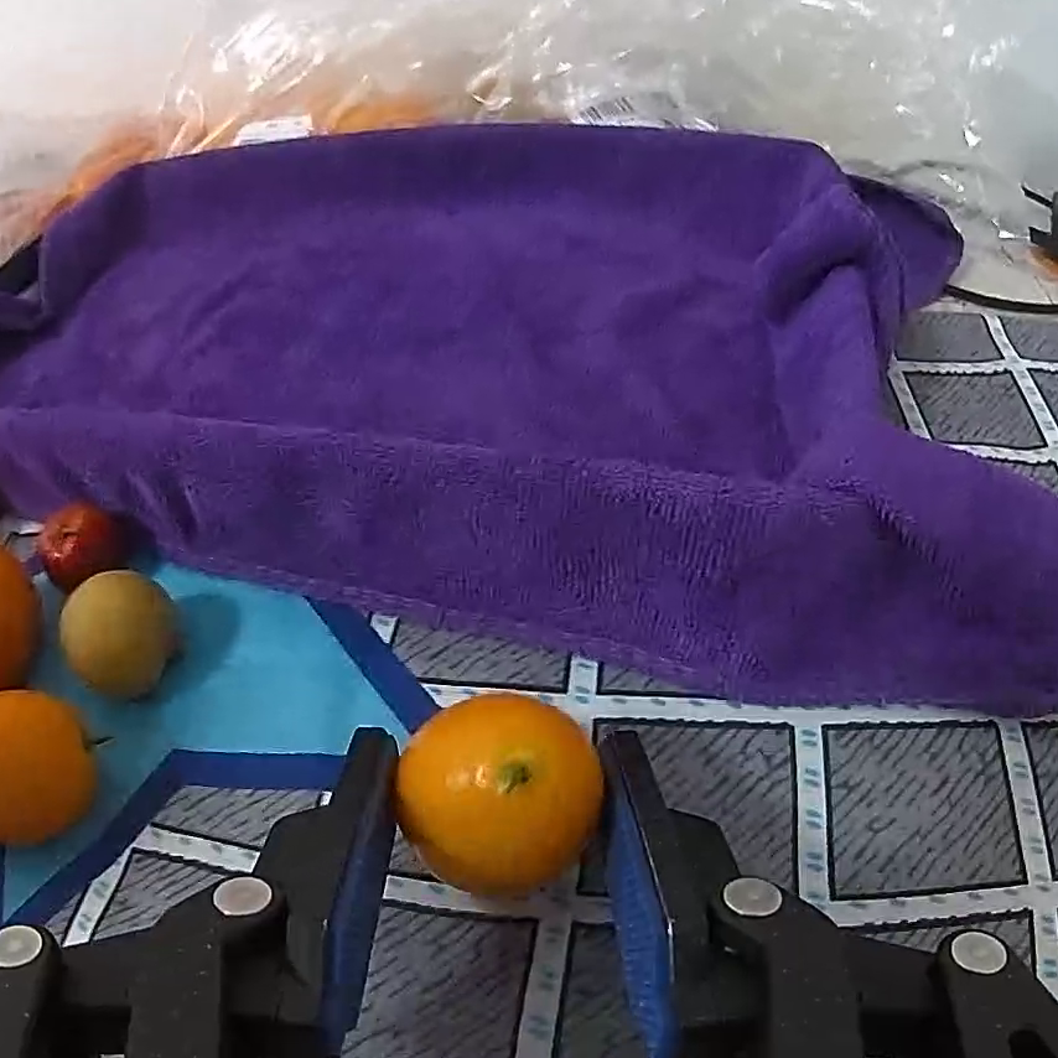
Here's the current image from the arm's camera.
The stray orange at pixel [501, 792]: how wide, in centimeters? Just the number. 3.0
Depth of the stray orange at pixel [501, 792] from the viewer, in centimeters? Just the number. 10.0
